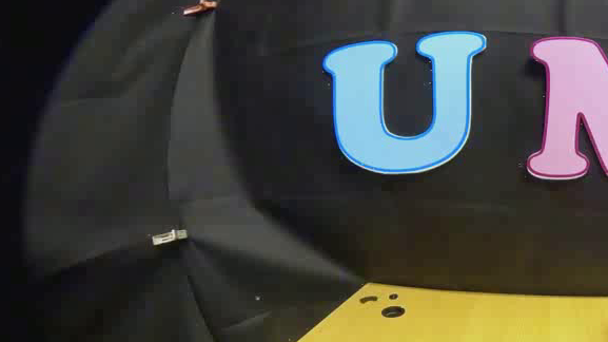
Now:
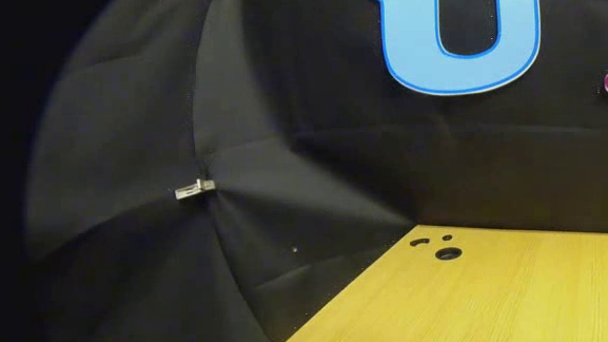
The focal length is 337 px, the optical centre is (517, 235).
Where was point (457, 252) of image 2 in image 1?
[401, 311]
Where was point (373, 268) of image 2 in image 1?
[326, 322]
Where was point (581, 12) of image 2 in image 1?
[511, 89]
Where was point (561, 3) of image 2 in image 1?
[493, 81]
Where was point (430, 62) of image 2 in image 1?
[375, 141]
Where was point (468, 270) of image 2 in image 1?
[410, 326]
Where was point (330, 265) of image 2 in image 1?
[289, 314]
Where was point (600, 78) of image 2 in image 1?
[523, 159]
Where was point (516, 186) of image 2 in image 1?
[451, 253]
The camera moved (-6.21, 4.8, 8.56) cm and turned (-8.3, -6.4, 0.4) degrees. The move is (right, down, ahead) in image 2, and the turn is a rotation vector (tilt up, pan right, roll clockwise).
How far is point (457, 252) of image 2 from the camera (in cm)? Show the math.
In image 1: (401, 311)
Lens distortion: too large to triangulate
Estimated depth ≈ 67.2 cm
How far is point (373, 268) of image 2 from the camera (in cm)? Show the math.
In image 1: (326, 322)
Lens distortion: too large to triangulate
Estimated depth ≈ 61.5 cm
